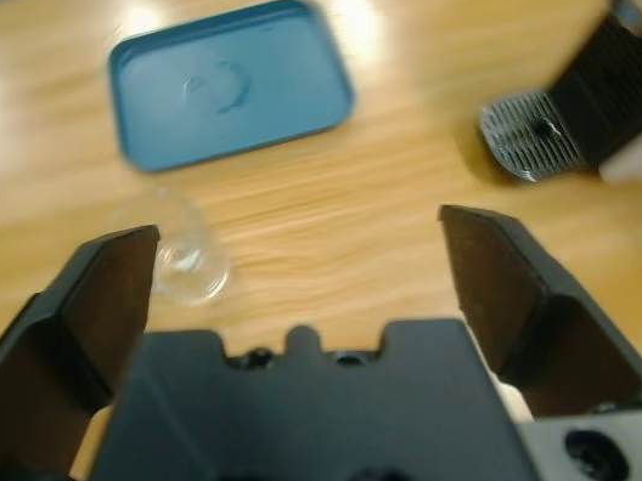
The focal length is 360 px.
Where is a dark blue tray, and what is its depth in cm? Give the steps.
Position in the image: (248, 78)
Edges: (115, 112), (338, 55)
Size in the image = sqrt((338 - 115)**2 + (112 - 55)**2) = 230 px
True size ~ 23.8 cm
Depth = focal length * true size / size in the image = 360 * 23.8 / 230 = 37.3 cm
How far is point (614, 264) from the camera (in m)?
0.309
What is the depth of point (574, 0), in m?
0.390
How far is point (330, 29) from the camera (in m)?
0.395
